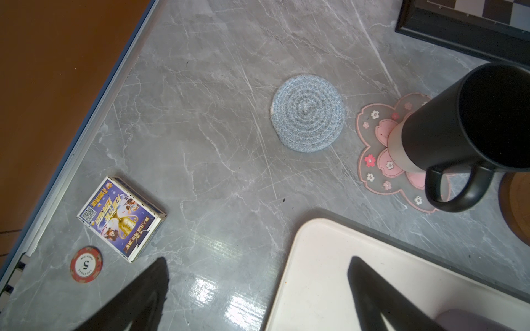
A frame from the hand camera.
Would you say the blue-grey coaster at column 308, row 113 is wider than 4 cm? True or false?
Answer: true
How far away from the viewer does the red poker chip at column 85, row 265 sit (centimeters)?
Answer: It's 23.6 cm away.
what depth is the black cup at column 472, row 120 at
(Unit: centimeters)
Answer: Looks like 20.7 cm.
